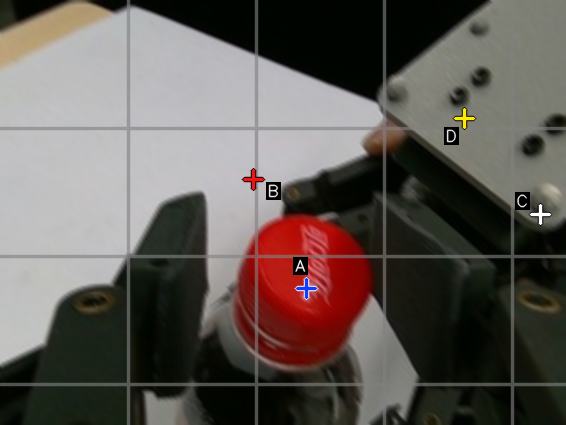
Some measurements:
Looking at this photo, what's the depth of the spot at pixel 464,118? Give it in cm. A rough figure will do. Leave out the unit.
12
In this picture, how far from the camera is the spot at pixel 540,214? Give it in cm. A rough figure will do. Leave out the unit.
11
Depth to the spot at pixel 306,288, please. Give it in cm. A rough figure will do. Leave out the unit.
11
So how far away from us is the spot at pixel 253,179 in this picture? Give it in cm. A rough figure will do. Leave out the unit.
41
